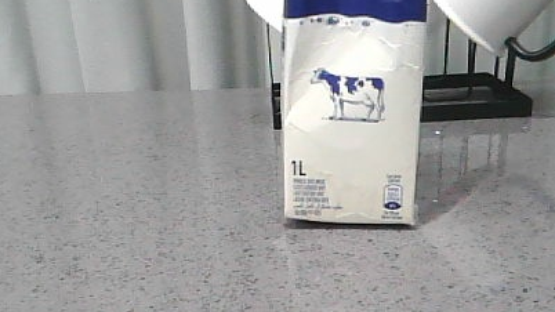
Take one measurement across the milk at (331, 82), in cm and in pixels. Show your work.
True size ≈ 7.1 cm
Endpoints: (283, 81), (422, 86)
Size in the image = √((422 − 283)² + (86 − 81)²) = 139 px
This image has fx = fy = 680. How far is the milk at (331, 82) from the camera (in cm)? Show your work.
Depth = focal length × true size / size in the image = 680 × 7.1 / 139 = 34.7 cm
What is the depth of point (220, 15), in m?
0.727
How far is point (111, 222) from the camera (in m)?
0.408
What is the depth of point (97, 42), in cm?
73.3
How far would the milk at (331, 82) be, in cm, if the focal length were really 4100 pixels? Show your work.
Depth = focal length × true size / size in the image = 4100 × 7.1 / 139 = 209.4 cm
